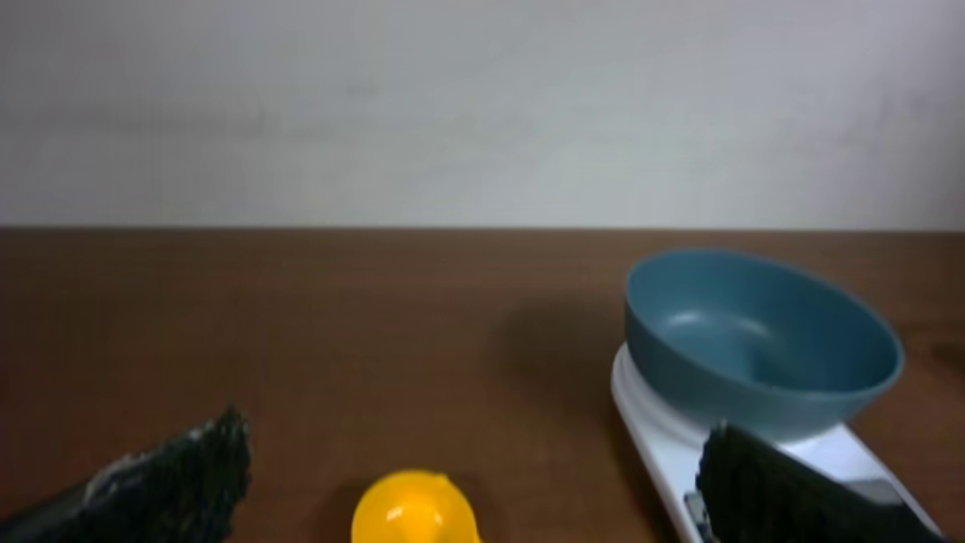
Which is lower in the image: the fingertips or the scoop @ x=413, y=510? the scoop @ x=413, y=510
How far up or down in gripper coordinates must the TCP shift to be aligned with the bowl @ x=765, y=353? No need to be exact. down: 0.16m
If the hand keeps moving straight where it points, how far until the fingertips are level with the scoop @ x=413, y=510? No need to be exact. 0.12m
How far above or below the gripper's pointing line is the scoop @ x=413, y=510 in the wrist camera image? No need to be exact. down: 0.17m
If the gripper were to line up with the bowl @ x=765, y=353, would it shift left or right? right
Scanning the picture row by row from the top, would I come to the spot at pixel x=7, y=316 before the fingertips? yes
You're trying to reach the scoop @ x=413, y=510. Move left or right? left
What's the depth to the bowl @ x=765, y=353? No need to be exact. 0.39m
